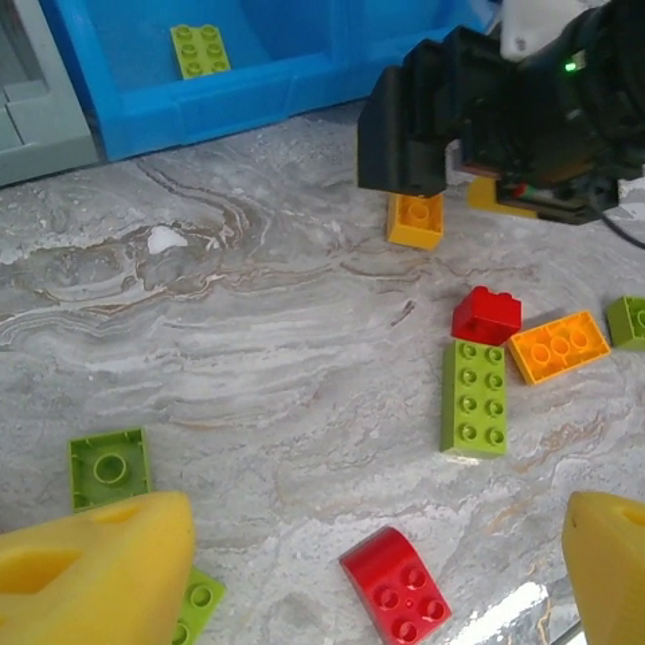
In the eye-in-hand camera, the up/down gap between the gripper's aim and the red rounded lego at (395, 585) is 14.6 cm down.
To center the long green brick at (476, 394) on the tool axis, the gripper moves 5.6 cm right and 9.3 cm down.
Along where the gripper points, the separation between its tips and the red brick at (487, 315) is 21.1 cm.
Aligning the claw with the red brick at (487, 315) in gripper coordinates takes 6.4 cm right and 5.6 cm down.
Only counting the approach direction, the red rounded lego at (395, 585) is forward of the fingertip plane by 10.1 cm.
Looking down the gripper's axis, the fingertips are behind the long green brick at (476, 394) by 18.3 cm.
